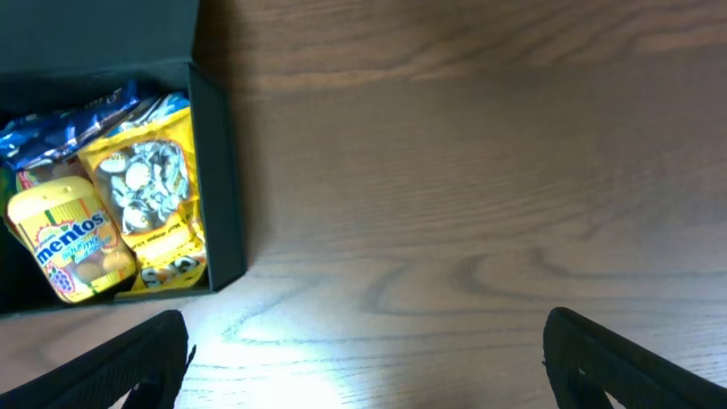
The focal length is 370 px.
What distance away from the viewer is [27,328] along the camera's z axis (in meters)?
0.36

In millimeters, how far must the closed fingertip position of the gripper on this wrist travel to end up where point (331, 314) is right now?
279

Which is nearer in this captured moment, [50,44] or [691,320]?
[50,44]

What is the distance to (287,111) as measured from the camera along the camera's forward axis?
363 millimetres

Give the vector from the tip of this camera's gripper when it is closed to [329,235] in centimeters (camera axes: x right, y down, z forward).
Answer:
(-2.9, -0.3, 26.8)

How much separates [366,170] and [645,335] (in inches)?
12.84

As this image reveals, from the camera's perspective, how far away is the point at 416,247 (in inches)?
14.33

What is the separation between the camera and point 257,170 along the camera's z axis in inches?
14.25

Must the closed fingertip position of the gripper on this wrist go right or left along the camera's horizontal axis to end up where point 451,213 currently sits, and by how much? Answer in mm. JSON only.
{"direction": "right", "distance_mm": 91}

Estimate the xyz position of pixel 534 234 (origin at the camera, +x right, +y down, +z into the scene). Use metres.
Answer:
(0.174, 0.032, 0.366)

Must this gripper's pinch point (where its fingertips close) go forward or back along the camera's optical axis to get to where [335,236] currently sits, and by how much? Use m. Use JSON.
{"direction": "forward", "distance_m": 0.268}

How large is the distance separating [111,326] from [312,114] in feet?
0.94

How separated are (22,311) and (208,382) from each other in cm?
16.4

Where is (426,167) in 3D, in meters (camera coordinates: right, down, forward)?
(0.066, -0.035, 0.365)

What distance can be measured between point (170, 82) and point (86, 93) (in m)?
0.07

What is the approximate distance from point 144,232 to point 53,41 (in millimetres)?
169

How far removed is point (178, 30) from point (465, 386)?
0.41m

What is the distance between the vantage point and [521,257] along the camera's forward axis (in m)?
0.37

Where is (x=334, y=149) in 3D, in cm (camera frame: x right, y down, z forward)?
(-2.5, -5.3, 36.3)

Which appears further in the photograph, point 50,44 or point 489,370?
point 489,370

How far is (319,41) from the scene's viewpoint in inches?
14.33

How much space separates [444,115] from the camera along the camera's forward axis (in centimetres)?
36.5

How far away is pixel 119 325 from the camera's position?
14.11 inches

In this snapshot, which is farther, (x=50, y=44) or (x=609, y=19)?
(x=609, y=19)

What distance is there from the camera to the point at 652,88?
369 millimetres
